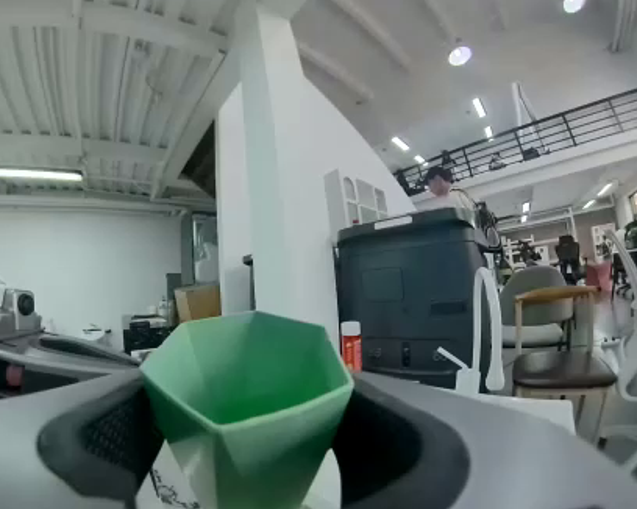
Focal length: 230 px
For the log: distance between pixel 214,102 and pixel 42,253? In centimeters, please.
Roughly 356.7 cm in a straight line.

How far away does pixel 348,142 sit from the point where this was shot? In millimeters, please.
It's about 2799 mm away.

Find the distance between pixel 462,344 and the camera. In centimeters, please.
Estimated at 73.8 cm.

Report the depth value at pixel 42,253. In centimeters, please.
Pixel 42,253 sits about 202.5 cm away.

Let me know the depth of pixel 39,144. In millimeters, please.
1246 mm, roughly.

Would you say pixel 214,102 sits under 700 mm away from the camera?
No

